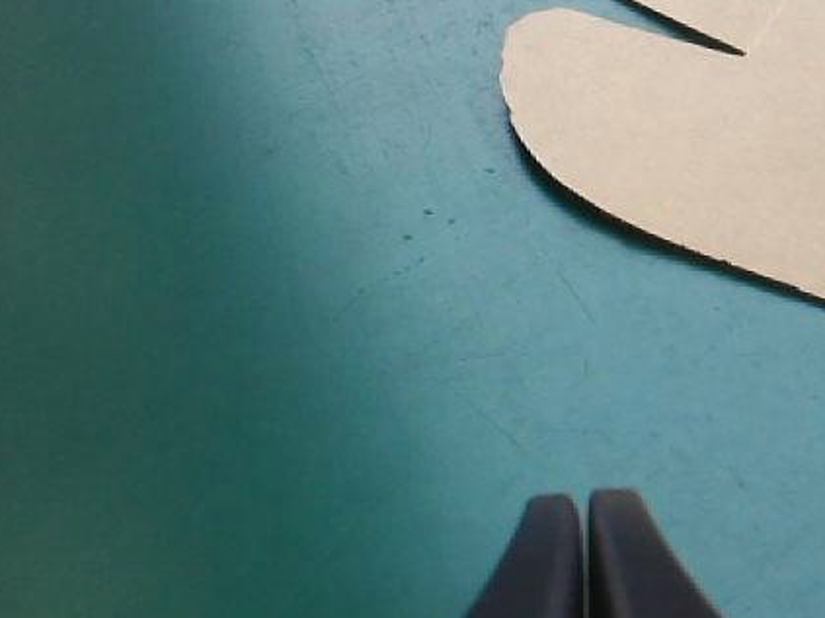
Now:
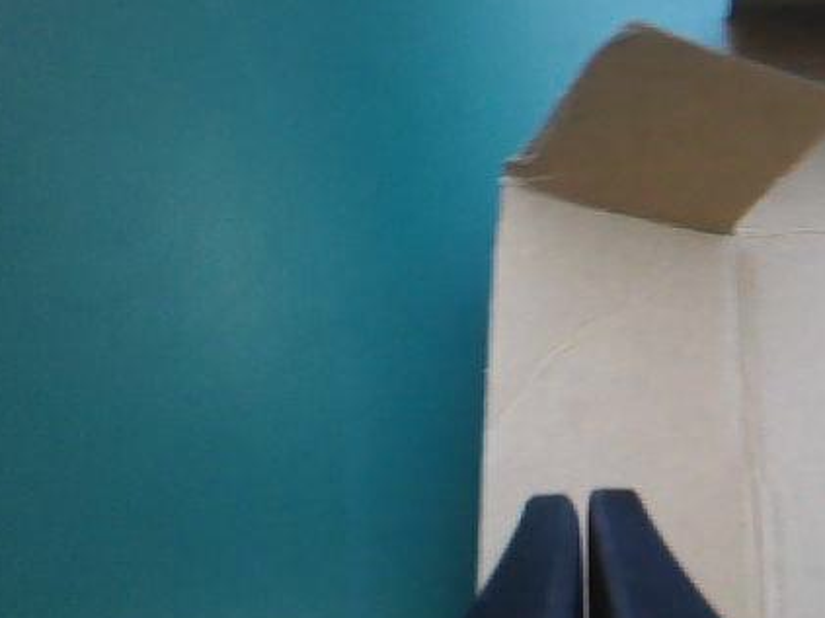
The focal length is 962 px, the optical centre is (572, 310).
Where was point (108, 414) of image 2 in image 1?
out of view
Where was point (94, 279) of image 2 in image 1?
out of view
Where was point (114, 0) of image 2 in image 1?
out of view
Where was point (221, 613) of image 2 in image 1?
out of view
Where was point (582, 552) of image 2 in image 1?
on the gripper
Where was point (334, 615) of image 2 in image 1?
out of view
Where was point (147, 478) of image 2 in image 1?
out of view
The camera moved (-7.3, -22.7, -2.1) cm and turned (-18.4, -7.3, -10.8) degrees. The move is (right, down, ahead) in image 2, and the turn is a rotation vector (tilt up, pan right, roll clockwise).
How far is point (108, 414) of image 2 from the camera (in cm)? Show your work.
In image 1: out of view, so can't triangulate
Depth by eye ≈ 37.0 cm
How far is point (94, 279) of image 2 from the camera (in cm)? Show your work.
In image 1: out of view, so can't triangulate
Depth by eye ≈ 39.0 cm
